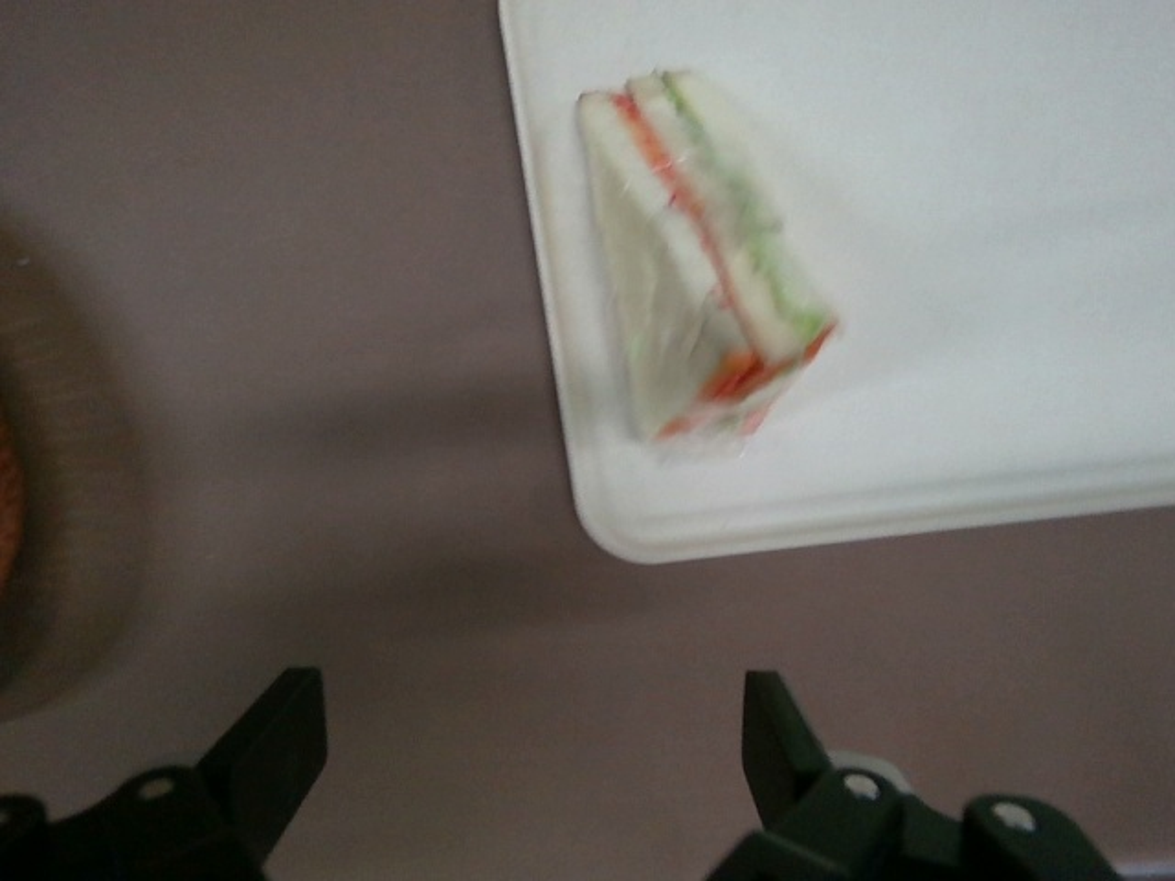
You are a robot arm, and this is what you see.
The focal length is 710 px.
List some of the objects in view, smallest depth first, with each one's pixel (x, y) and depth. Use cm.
wrapped sandwich: [716, 314]; 24.8 cm
white tray: [983, 195]; 28.9 cm

